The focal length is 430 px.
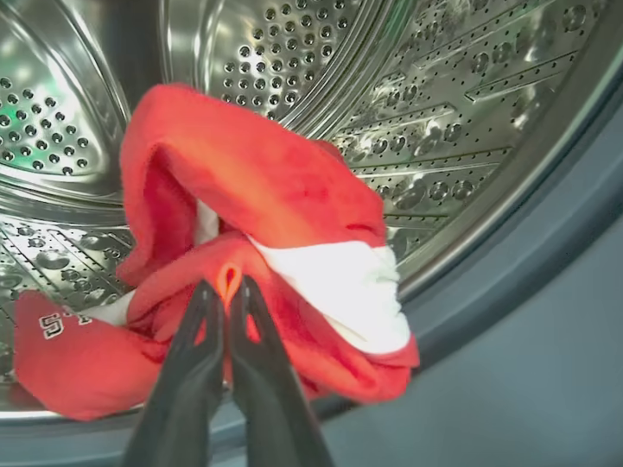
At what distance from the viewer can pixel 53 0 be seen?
284mm

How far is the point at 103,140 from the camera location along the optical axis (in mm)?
358

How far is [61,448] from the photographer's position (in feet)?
0.475

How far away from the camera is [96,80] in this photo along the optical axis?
13.01 inches

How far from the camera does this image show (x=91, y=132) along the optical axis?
1.153ft

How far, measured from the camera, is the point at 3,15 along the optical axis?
10.92 inches

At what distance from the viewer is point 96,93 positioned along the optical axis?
1.106ft

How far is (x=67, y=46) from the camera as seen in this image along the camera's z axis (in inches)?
12.19
